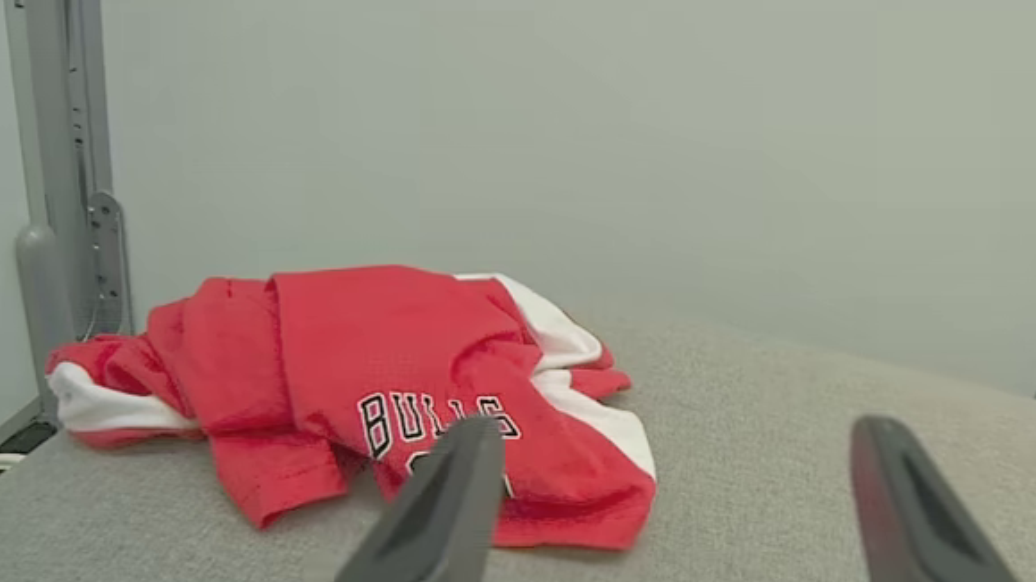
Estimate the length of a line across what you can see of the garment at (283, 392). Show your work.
Real span ≈ 24.9 cm
Edges: (48, 373), (639, 421)
Span in pixels = √((639 − 48)² + (421 − 373)²) = 593 px
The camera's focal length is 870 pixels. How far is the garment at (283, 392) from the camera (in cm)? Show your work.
Distance = focal length × real span ÷ span in pixels = 870 × 24.9 ÷ 593 = 36.5 cm
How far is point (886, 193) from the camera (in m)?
0.81
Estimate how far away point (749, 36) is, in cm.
76.1
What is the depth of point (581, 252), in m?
0.87
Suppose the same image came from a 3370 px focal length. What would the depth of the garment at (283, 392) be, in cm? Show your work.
Distance = focal length × real span ÷ span in pixels = 3370 × 24.9 ÷ 593 = 141.5 cm
